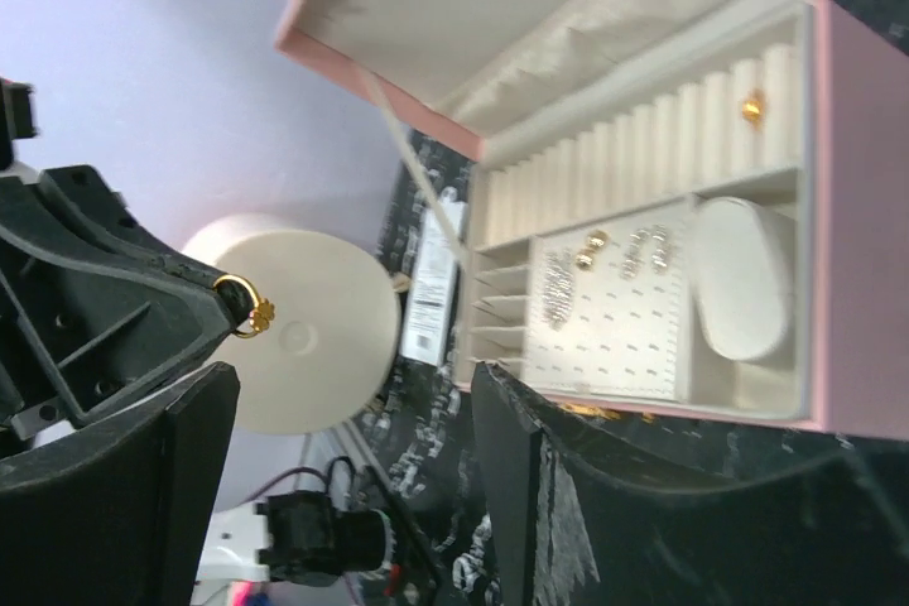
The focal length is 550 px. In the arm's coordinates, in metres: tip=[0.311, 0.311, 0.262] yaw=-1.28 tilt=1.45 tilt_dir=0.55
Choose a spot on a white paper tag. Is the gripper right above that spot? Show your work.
White paper tag: pixel (428, 309)
Spot straight below the gripper: (726, 422)
Offset right in the picture ~ -0.331 m
Offset up in the picture ~ 0.193 m
Picture right, in the arm's axes = (cos(yaw), sin(yaw)) = (cos(-1.28), sin(-1.28)) = (0.287, -0.958)
Picture up, in the arm's axes = (-sin(yaw), cos(yaw)) = (0.958, 0.287)
Move = offset right * picture right + offset up * picture up = -0.331 * (0.287, -0.958) + 0.193 * (0.958, 0.287) = (0.090, 0.372) m
Target = tip + move = (0.311, 0.311) + (0.090, 0.372) = (0.401, 0.683) m
Distance to move = sqrt(0.090**2 + 0.372**2) = 0.383 m
Lined up (within 0.02 m)? 0.383 >= 0.02, so no
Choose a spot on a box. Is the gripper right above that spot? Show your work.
Box: pixel (629, 107)
Spot straight below the gripper: (726, 422)
Offset right in the picture ~ -0.014 m
Offset up in the picture ~ 0.181 m
Picture right, in the arm's axes = (cos(yaw), sin(yaw)) = (cos(-1.28), sin(-1.28)) = (0.287, -0.958)
Picture up, in the arm's axes = (-sin(yaw), cos(yaw)) = (0.958, 0.287)
Move = offset right * picture right + offset up * picture up = -0.014 * (0.287, -0.958) + 0.181 * (0.958, 0.287) = (0.169, 0.065) m
Target = tip + move = (0.311, 0.311) + (0.169, 0.065) = (0.480, 0.376) m
Distance to move = sqrt(0.169**2 + 0.065**2) = 0.181 m
Lined up (within 0.02 m)? 0.181 >= 0.02, so no
